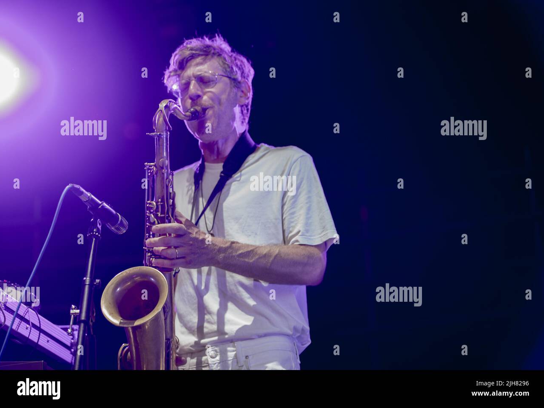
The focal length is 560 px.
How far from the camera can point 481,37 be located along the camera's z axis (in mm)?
3019

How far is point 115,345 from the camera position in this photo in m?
2.92

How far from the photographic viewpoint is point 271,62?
3004 mm

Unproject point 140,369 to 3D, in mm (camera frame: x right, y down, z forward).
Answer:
(-615, 776, 2646)

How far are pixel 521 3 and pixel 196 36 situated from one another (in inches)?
69.9

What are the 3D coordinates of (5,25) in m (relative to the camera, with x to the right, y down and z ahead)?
(-1.43, -0.96, 3.04)

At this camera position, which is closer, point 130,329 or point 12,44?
point 130,329

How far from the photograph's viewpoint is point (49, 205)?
292 cm

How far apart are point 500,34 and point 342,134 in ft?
3.29

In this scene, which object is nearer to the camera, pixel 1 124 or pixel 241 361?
pixel 241 361

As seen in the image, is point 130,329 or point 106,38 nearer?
point 130,329

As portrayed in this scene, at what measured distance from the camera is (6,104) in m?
3.03

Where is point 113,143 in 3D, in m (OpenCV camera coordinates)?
(-0.83, -0.32, 2.96)

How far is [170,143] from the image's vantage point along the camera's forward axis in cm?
299

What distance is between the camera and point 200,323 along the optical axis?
8.27ft

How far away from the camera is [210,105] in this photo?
283cm

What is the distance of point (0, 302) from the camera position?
2539 millimetres

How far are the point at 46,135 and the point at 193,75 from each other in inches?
33.5

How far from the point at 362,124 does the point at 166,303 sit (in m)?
1.37

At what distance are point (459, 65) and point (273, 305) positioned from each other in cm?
163

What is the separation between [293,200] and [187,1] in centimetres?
127
